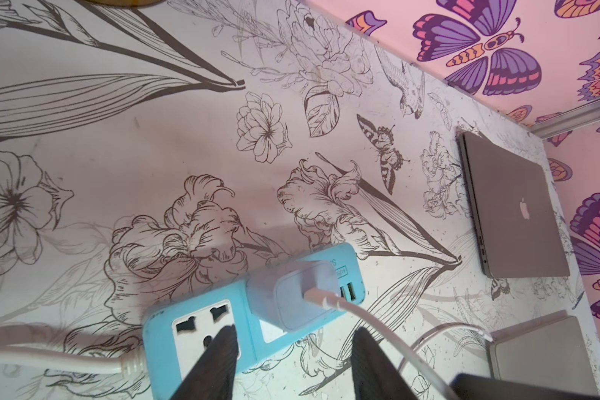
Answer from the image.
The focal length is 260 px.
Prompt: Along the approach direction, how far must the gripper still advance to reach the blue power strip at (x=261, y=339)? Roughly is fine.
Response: 5 centimetres along the approach axis.

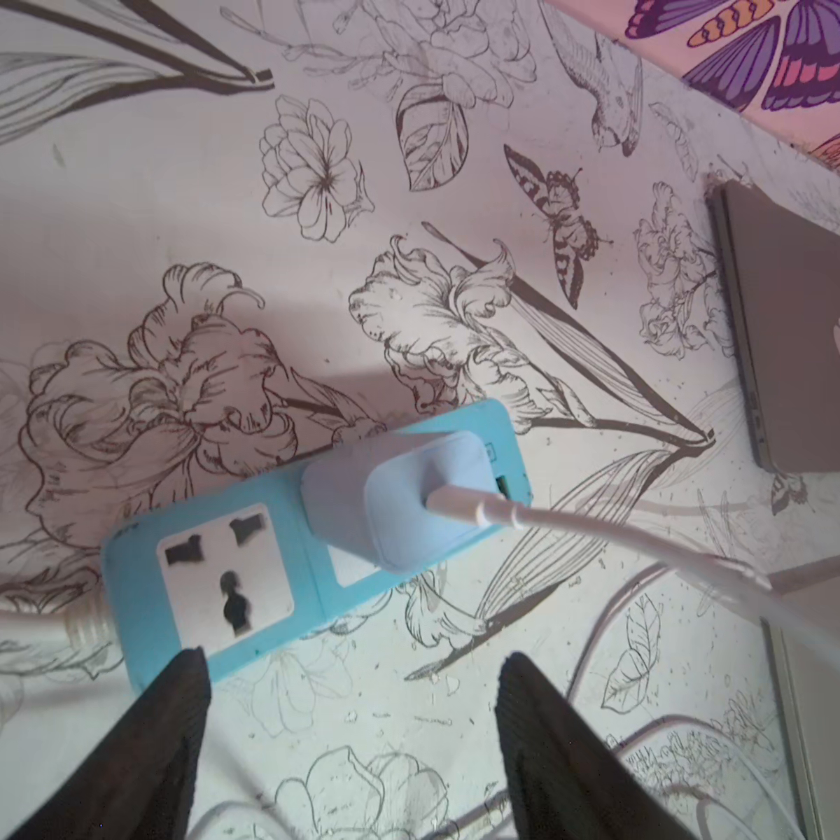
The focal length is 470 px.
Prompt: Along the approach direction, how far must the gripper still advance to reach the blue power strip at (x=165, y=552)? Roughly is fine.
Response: 4 centimetres along the approach axis.

